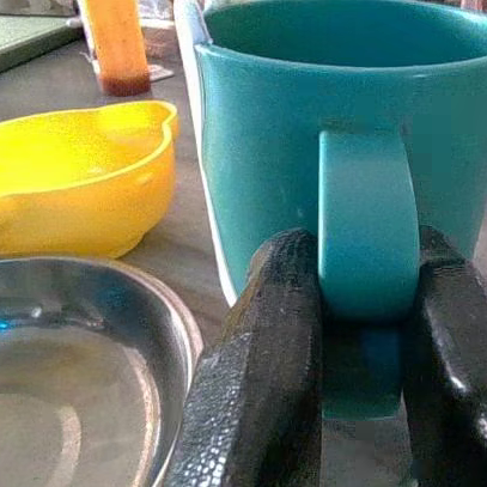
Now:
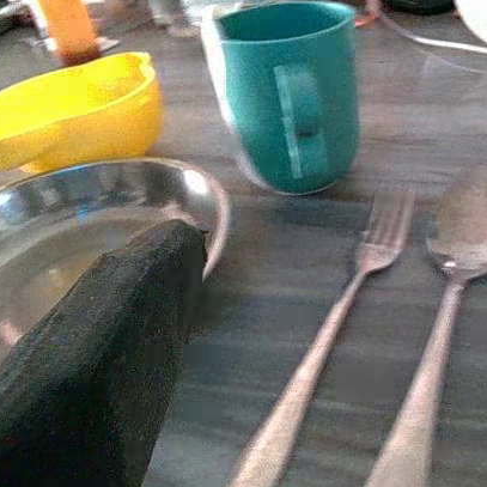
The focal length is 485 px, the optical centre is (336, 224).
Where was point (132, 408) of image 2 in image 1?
on the gripper
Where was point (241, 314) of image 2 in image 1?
out of view
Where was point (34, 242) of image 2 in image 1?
out of view
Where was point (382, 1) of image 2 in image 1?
hidden
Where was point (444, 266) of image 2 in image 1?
out of view
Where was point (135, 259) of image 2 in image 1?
on the gripper
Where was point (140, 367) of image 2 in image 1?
on the gripper
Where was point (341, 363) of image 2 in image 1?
out of view
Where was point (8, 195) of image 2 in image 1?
out of view
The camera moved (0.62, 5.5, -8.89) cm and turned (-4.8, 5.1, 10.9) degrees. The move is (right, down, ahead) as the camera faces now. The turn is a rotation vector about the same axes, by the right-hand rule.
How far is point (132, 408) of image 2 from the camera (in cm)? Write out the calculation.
In image 1: it moves with the camera, so can't triangulate
Estimated depth ≈ 6.7 cm
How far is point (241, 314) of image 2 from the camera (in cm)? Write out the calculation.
In image 1: out of view, so can't triangulate
Estimated depth ≈ 20.8 cm
